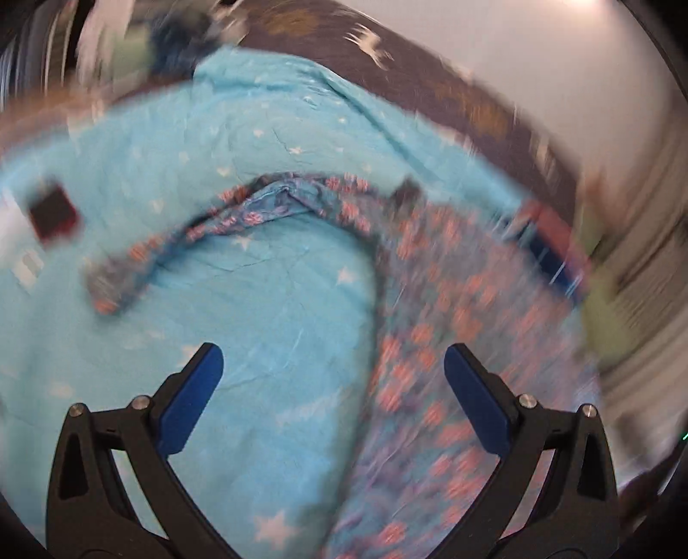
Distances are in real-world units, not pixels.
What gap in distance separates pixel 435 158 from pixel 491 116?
0.522 metres

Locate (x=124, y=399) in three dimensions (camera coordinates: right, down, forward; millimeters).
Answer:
(-149, 90, 130)

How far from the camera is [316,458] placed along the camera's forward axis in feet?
0.463

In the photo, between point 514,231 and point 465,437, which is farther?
point 514,231

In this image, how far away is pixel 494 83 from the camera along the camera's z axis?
86.6 cm

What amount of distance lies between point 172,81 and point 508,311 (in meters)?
1.099

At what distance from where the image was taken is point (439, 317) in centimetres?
25.5

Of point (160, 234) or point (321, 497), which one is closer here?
point (321, 497)

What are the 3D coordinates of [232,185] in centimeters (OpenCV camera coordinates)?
(-14.3, -12.8, 34.8)

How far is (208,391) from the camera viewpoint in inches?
3.57

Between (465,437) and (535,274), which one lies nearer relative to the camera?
(465,437)

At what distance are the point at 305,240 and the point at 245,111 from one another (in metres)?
0.490

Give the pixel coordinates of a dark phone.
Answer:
(54,211)

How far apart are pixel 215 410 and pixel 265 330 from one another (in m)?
0.073

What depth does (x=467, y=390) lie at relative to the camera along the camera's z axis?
0.273 feet

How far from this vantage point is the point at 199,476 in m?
0.111

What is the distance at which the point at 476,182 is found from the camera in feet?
2.452

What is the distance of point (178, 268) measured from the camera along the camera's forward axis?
224mm
